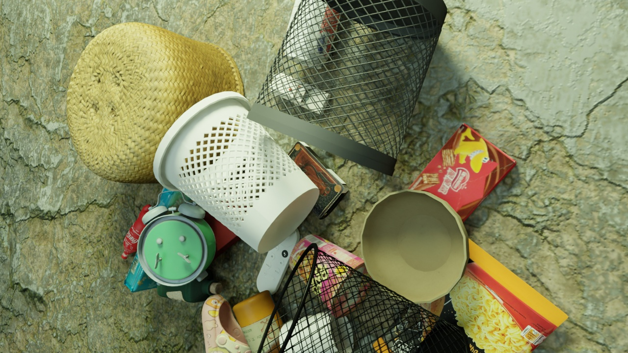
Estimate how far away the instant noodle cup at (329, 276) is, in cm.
69.3
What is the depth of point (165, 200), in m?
0.852
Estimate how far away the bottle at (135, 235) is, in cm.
95.1
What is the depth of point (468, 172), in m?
0.620
